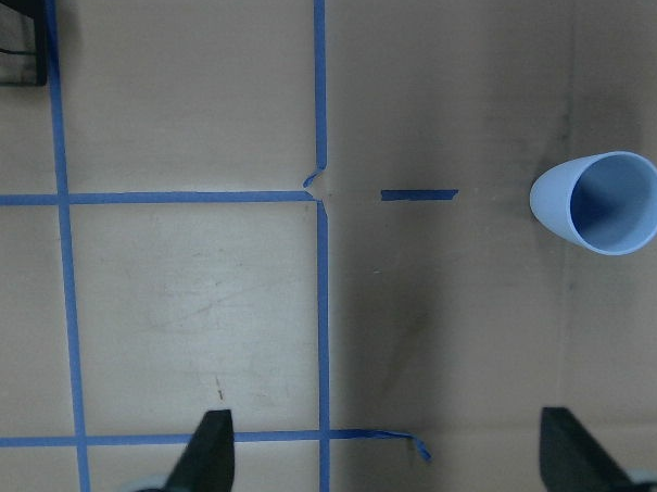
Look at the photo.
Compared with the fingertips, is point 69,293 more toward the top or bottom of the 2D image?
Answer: Point 69,293 is closer to the top edge than the fingertips.
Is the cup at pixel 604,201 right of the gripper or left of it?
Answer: Right, as far as I can tell.
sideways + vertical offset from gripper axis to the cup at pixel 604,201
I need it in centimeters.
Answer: It's 21.7cm to the right and 5.5cm up.
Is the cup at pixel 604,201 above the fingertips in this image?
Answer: Yes.
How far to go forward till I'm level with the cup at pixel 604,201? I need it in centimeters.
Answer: 30.0cm or so.
